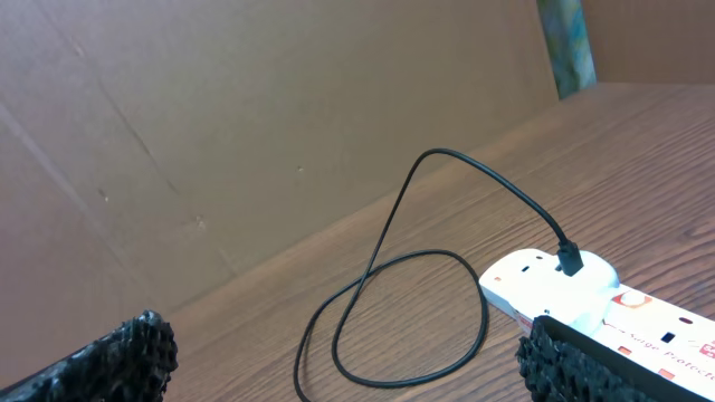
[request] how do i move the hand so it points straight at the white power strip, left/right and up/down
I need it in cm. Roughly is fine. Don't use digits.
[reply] right: nineteen centimetres and down: ten centimetres
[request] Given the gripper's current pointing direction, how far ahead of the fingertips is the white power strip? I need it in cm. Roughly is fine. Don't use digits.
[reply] nine centimetres
